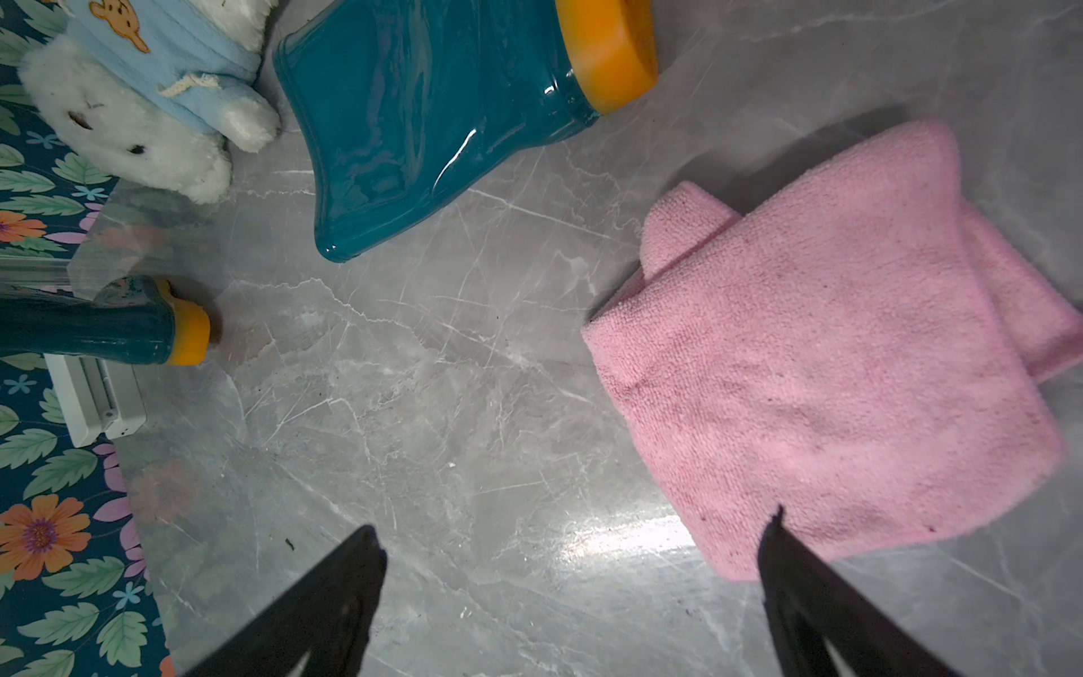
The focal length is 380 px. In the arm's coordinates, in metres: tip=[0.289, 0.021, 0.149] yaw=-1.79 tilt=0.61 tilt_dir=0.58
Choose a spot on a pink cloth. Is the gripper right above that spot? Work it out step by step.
Pink cloth: at (821, 339)
Where the gripper would land: (651, 426)
Error right in the picture ≈ 0.073 m
Error up in the picture ≈ 0.044 m
Picture right, in the arm's axes = (cos(yaw), sin(yaw)) = (cos(-1.79), sin(-1.79)) = (-0.217, -0.976)
Picture up, in the arm's axes = (-sin(yaw), cos(yaw)) = (0.976, -0.217)
Move = error right * picture right + error up * picture up = 0.073 * (-0.217, -0.976) + 0.044 * (0.976, -0.217) = (0.027, -0.081) m
Target = tip + move = (0.289, 0.021) + (0.027, -0.081) = (0.316, -0.060) m
Distance to move = sqrt(0.027^2 + (-0.081)^2) = 0.085 m
Lined up (within 0.02 m)? 0.085 >= 0.02, so no
